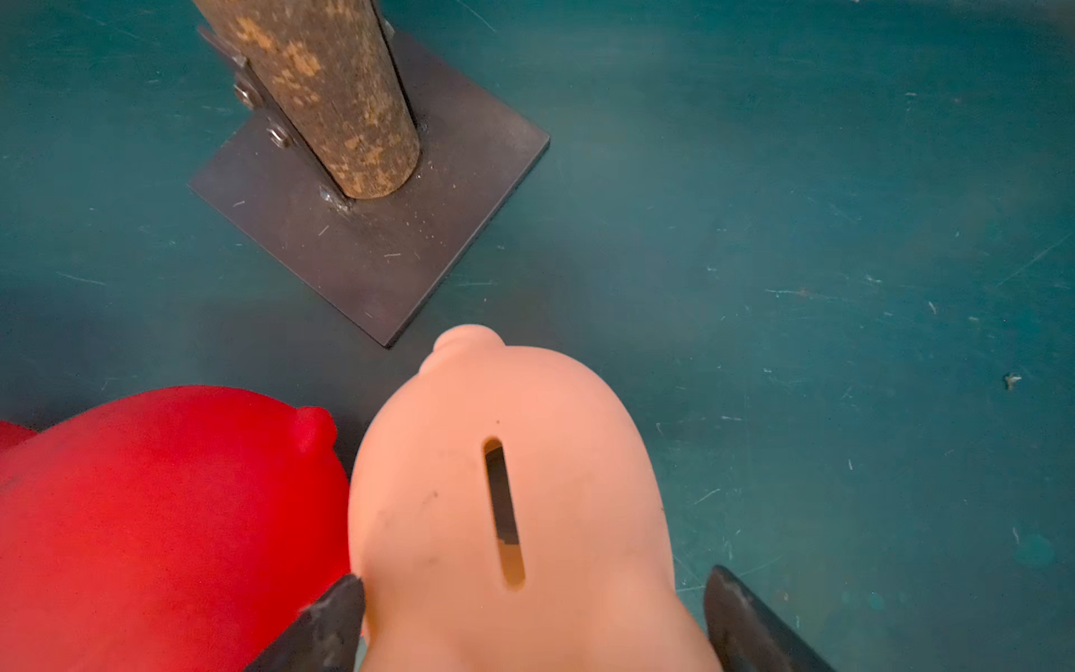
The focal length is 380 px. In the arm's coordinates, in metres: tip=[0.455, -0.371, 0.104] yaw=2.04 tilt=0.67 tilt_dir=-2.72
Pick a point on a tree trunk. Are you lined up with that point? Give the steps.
Tree trunk: at (337, 98)
Where the gripper would land if lowered straight down: (533, 560)
Error right in the image ≈ -0.073 m
Error up in the image ≈ 0.146 m
Image right, in the arm's axes = (cos(yaw), sin(yaw)) = (cos(2.04), sin(2.04)) = (-0.452, 0.892)
Image up, in the arm's axes = (-sin(yaw), cos(yaw)) = (-0.892, -0.452)
Move = error right × image right + error up × image up = -0.073 × (-0.452, 0.892) + 0.146 × (-0.892, -0.452) = (-0.097, -0.131) m
Target = tip + move = (0.455, -0.371) + (-0.097, -0.131) = (0.358, -0.502) m
Length of the move = √((-0.097)² + (-0.131)²) = 0.163 m
Lined up (within 0.02 m)? 0.163 ≥ 0.02, so no
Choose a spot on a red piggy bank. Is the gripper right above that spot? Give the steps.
Red piggy bank: at (162, 523)
Where the gripper would land if lowered straight down: (533, 560)
Error right in the image ≈ -0.099 m
Error up in the image ≈ 0.008 m
Image right, in the arm's axes = (cos(yaw), sin(yaw)) = (cos(2.04), sin(2.04)) = (-0.452, 0.892)
Image up, in the arm's axes = (-sin(yaw), cos(yaw)) = (-0.892, -0.452)
Move = error right × image right + error up × image up = -0.099 × (-0.452, 0.892) + 0.008 × (-0.892, -0.452) = (0.038, -0.092) m
Target = tip + move = (0.455, -0.371) + (0.038, -0.092) = (0.493, -0.463) m
Length of the move = √(0.038² + (-0.092)²) = 0.100 m
Lined up (within 0.02 m)? 0.100 ≥ 0.02, so no
